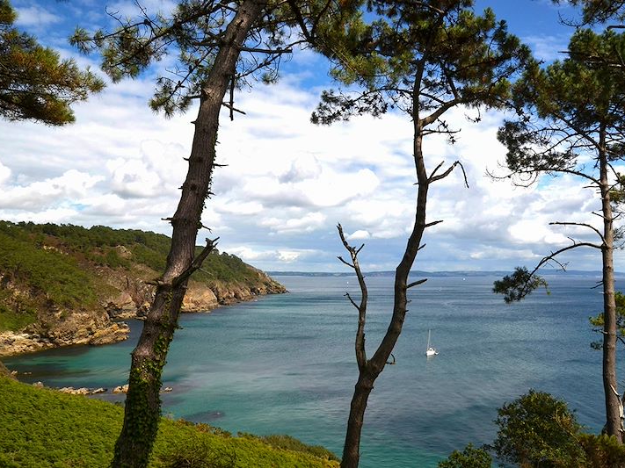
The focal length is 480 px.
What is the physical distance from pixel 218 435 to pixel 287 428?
11.5m

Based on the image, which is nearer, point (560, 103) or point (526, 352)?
point (560, 103)

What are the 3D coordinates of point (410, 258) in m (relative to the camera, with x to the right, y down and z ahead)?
(1.20, 0.30, 5.80)

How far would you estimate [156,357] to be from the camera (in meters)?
4.48

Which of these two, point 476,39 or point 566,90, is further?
point 566,90

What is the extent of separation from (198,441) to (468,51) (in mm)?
10557

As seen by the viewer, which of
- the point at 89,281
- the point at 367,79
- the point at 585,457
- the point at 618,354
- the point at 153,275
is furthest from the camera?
the point at 153,275

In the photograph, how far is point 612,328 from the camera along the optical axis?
32.2 ft

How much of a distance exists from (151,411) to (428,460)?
19.9 m

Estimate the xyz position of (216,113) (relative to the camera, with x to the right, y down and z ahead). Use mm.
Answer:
(-991, -1245, 4940)

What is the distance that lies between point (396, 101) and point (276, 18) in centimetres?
236

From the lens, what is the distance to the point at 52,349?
43907mm

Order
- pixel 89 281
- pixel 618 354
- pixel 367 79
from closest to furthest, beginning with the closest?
1. pixel 367 79
2. pixel 618 354
3. pixel 89 281

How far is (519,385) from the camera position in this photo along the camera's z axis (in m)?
34.4

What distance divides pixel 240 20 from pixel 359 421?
4.59 m

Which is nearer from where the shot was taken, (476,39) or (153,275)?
(476,39)

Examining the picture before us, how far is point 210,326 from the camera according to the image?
6723 centimetres

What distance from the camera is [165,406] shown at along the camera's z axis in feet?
93.0

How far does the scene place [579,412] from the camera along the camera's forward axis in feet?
91.4

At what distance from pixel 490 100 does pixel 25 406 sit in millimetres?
12567

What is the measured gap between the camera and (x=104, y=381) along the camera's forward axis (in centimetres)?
3244

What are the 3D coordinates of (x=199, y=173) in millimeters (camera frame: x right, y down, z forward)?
(-1135, -607, 4780)

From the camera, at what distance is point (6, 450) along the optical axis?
905 centimetres
